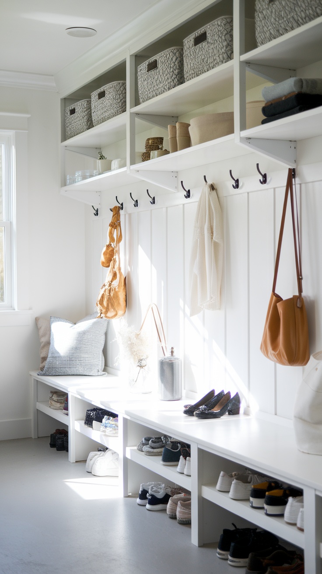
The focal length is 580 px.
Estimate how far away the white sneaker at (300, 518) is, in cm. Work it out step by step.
Opposite edges: (301, 507), (301, 531)
Actual span across the view ≈ 8.3 cm
Apparent span = 531 - 507 = 24 px
Depth = focal length * actual span / apparent span = 580 * 8.3 / 24 = 200.6 cm
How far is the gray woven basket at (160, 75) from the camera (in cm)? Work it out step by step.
Opposite edges: (182, 47), (140, 103)
Actual span across the view ≈ 37.5 cm
Apparent span = sqrt((182 - 140)^2 + (103 - 47)^2) = 70 px
Depth = focal length * actual span / apparent span = 580 * 37.5 / 70 = 310.7 cm
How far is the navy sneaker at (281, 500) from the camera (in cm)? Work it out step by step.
Opposite edges: (265, 496), (302, 496)
Actual span across the view ≈ 14.0 cm
Apparent span = 302 - 265 = 37 px
Depth = focal length * actual span / apparent span = 580 * 14.0 / 37 = 219.5 cm
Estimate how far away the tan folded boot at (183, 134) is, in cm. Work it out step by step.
Opposite edges: (182, 122), (184, 149)
Actual span across the view ≈ 14.4 cm
Apparent span = sqrt((184 - 182)^2 + (149 - 122)^2) = 27 px
Depth = focal length * actual span / apparent span = 580 * 14.4 / 27 = 309.3 cm
